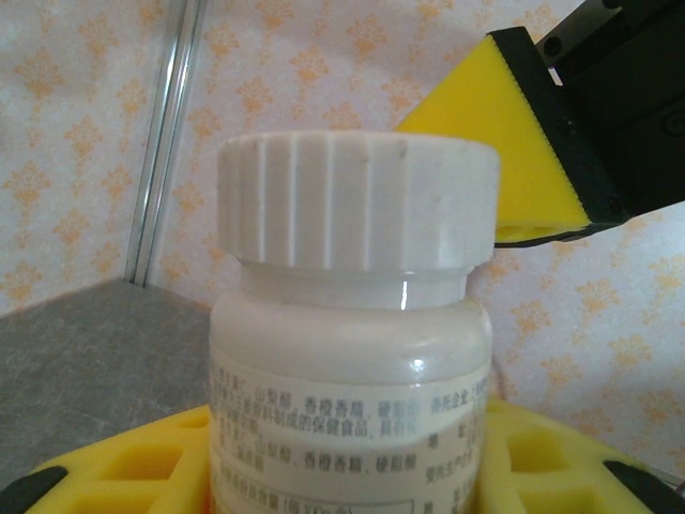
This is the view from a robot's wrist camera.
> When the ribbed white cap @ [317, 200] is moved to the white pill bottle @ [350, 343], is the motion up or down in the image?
Down
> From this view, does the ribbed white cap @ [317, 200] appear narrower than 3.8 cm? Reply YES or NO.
YES
